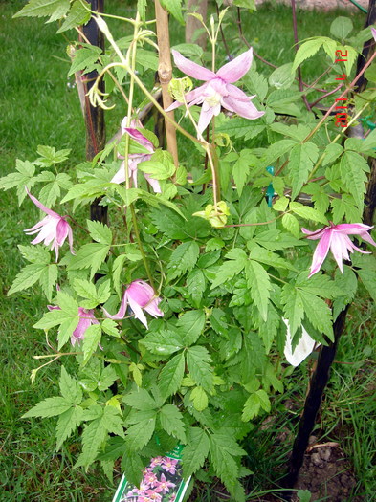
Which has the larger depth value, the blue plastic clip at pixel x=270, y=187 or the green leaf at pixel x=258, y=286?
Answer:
The blue plastic clip
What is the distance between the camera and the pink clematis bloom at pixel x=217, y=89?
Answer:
~529 millimetres
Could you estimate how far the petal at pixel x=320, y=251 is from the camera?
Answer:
~587 millimetres
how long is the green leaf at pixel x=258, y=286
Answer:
~44 millimetres
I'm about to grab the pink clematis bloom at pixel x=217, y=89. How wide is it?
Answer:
~66 millimetres
